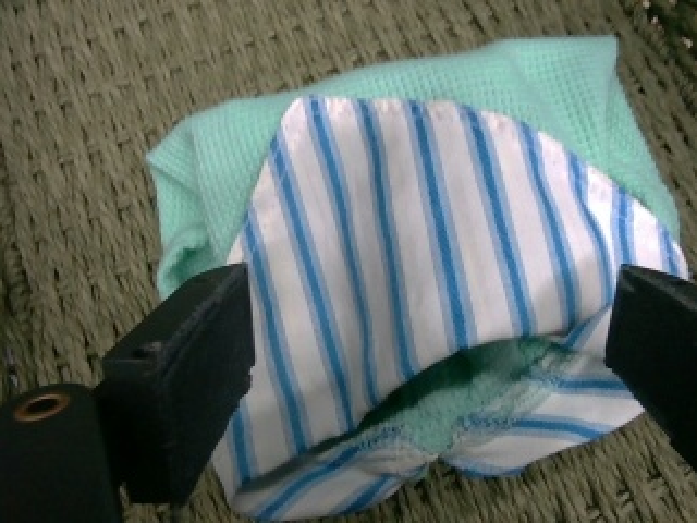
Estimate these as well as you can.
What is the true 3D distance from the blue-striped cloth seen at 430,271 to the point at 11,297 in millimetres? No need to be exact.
About 144 mm
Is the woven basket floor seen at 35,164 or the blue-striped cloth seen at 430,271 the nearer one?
The blue-striped cloth
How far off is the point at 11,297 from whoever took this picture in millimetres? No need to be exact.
About 171 mm
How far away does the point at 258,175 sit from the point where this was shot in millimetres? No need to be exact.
About 124 mm
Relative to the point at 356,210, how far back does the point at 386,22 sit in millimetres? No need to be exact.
About 72 mm
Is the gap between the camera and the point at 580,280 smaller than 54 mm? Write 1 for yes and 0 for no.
0
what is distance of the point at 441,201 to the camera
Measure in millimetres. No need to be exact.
About 126 mm
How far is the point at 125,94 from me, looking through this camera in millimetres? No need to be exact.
About 195 mm
